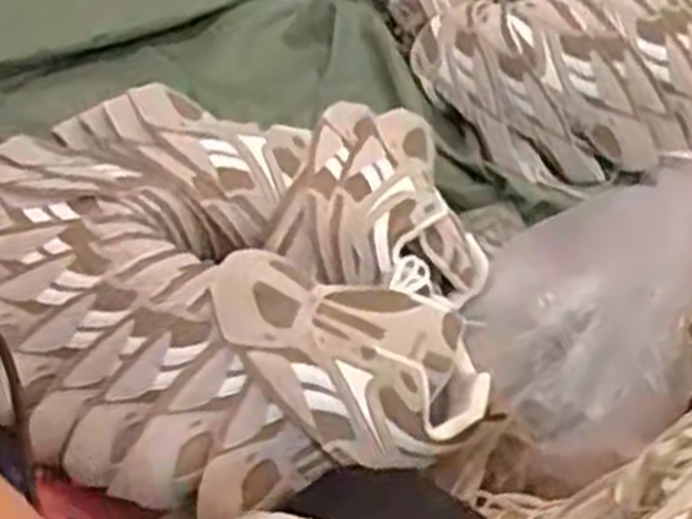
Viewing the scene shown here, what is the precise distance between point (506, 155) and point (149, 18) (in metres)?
0.485

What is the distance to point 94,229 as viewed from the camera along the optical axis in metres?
0.918

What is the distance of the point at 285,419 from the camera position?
838 millimetres

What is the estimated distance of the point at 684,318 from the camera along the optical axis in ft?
3.210

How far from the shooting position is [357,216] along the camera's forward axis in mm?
913

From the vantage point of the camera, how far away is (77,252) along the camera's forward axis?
0.906 meters

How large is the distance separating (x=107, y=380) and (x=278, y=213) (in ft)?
0.721

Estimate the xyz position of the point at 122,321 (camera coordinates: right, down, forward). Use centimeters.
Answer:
(-19.3, 5.3, 87.5)

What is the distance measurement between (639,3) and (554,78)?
0.120 m

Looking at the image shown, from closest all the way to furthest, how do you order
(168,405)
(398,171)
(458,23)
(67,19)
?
1. (168,405)
2. (398,171)
3. (458,23)
4. (67,19)

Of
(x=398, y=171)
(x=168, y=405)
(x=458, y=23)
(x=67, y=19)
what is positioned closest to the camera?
(x=168, y=405)

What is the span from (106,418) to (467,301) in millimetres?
343

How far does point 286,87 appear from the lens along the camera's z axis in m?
1.249

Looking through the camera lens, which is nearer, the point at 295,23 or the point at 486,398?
the point at 486,398

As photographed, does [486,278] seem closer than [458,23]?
Yes

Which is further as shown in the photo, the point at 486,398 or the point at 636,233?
the point at 636,233

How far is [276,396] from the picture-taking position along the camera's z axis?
2.754 feet

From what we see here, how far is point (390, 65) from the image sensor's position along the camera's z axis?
3.993ft

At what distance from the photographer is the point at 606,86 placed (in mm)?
1120

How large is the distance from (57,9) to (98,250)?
0.464 m

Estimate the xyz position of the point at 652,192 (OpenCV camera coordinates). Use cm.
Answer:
(31.2, -6.8, 107.9)

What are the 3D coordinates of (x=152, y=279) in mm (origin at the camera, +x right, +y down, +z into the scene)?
(-169, 18, 885)

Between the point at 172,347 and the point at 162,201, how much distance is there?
159 millimetres
